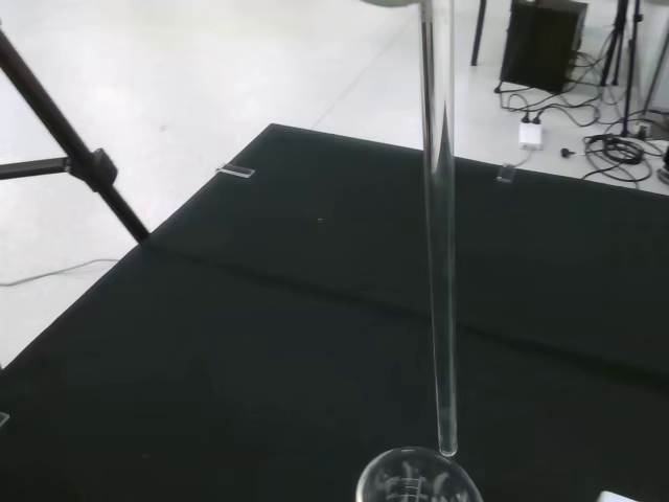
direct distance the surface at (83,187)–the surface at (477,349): 200 cm
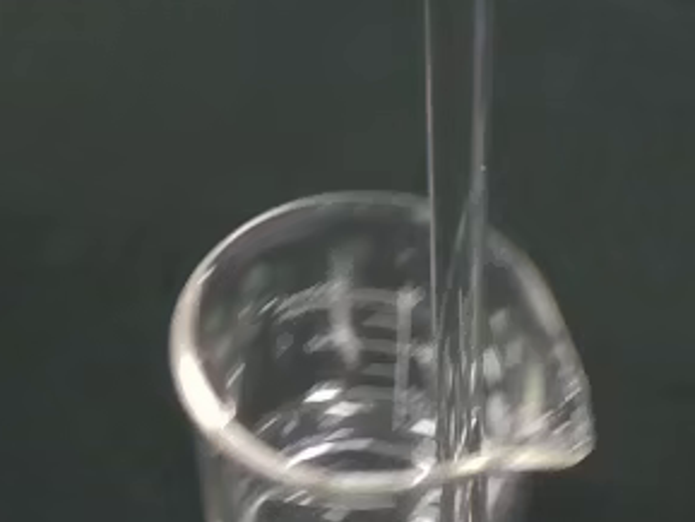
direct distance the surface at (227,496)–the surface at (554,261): 16 cm
